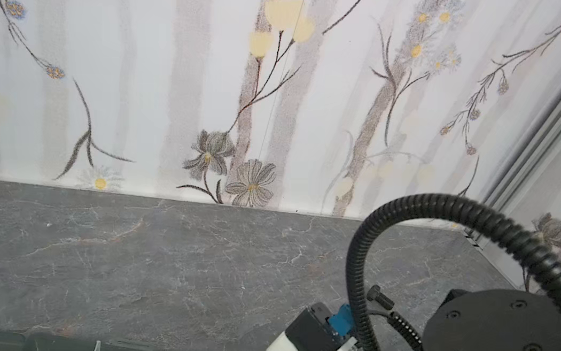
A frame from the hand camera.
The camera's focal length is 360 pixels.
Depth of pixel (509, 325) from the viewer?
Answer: 16.6cm
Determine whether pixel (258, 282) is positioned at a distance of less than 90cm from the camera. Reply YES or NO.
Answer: YES
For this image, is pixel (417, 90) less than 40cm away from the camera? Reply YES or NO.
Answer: NO
